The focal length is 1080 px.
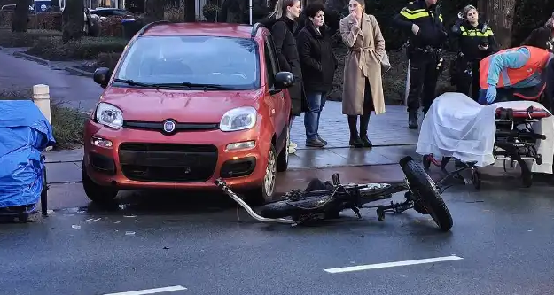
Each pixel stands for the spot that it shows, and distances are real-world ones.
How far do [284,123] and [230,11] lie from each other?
72.2 feet

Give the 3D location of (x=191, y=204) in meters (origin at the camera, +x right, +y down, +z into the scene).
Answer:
(-0.81, 0.54, 10.20)

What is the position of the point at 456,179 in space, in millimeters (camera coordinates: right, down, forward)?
(1927, 345, 11780)

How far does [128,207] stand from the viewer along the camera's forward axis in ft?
32.9

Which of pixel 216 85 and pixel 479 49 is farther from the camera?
pixel 479 49

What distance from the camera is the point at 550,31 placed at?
1254 cm

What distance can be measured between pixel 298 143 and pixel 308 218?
524 centimetres

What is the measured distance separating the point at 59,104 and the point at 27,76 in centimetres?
1177

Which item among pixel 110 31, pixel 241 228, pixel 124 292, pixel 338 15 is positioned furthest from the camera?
pixel 110 31

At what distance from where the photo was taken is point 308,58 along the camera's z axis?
13.3 m

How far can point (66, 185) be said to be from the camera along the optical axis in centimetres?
1125

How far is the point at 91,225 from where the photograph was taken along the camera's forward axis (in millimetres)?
9120

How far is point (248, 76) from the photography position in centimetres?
1055

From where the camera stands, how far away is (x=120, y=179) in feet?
31.3

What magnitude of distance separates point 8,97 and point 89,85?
918cm

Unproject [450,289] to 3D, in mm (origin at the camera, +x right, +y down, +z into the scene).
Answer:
(1112, 911, 7016)

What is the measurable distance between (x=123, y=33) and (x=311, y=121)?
33432mm

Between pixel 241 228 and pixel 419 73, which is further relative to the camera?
pixel 419 73

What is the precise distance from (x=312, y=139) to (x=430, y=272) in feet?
21.3

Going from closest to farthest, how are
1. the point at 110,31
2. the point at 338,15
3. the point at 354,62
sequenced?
the point at 354,62
the point at 338,15
the point at 110,31

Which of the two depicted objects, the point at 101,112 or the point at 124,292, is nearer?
the point at 124,292

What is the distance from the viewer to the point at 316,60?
525 inches

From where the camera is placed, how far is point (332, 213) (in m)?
9.24
